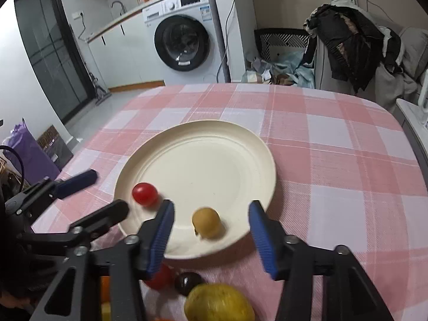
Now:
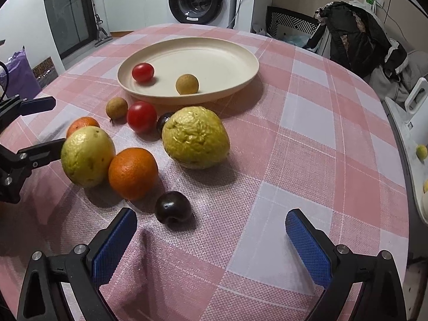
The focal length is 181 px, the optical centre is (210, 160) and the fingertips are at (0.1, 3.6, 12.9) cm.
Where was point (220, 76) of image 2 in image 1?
[233, 183]
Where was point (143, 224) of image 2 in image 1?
out of view
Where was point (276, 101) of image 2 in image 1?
[300, 209]
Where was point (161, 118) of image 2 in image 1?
[179, 276]
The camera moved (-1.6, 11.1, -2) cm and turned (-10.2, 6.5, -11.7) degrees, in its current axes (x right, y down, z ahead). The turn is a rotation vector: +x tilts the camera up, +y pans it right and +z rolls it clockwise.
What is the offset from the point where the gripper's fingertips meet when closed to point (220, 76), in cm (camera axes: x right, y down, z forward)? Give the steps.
Match in image 1: (233, 183)
Lens distortion: too large to triangulate
Depth by eye ≈ 23.5 cm
Right of the camera ≈ 1.3 cm
Down from the camera ≈ -11.8 cm
From the fingertips = (right, down, depth) - fingertips = (1.3, -11.8, 23.5) - (0.1, 3.6, 12.9) = (1.2, -15.4, 10.6) cm
Between the fingers? no
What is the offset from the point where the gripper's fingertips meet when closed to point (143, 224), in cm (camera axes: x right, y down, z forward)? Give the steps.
Match in image 1: out of view, so can't triangulate
Depth by eye ≈ 12.5 cm
Right of the camera ≈ -5.2 cm
Down from the camera ≈ 4.9 cm
From the fingertips = (right, down, depth) - fingertips = (-5.2, 4.9, 12.5) - (0.1, 3.6, 12.9) = (-5.3, 1.3, -0.4) cm
Between the fingers? no
